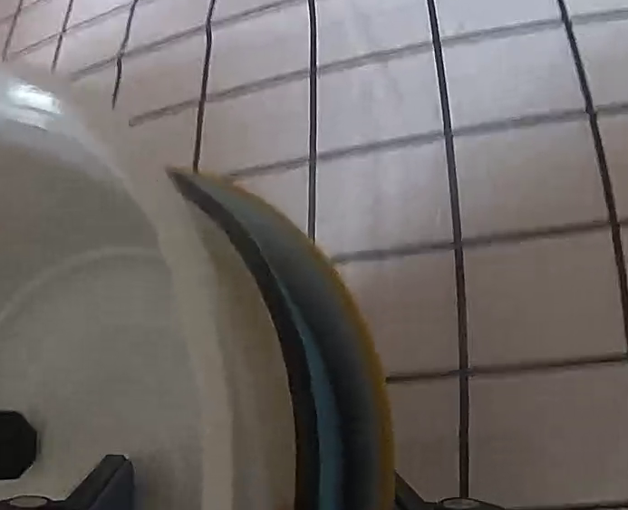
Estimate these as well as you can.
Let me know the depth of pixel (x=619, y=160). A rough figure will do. About 8 in.
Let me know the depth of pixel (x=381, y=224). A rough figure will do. About 8 in.
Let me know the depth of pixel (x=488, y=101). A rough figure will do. About 9 in.
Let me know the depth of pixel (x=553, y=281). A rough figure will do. About 7 in.
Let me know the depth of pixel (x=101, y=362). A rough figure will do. About 6 in.
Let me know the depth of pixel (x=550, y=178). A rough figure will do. About 8 in.
